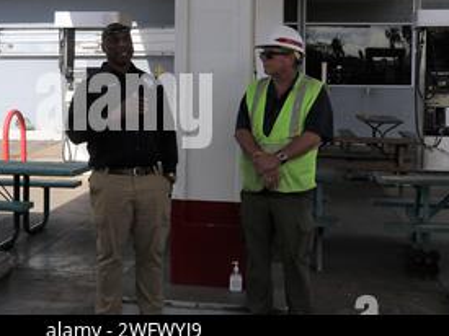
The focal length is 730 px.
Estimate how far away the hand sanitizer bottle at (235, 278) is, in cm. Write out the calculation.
Edge pixels: (235, 260), (235, 292)
Real span ≈ 23.1 cm
Span in pixels = 292 − 260 = 32 px
Depth = focal length × real span ÷ span in pixels = 730 × 23.1 ÷ 32 = 527.0 cm
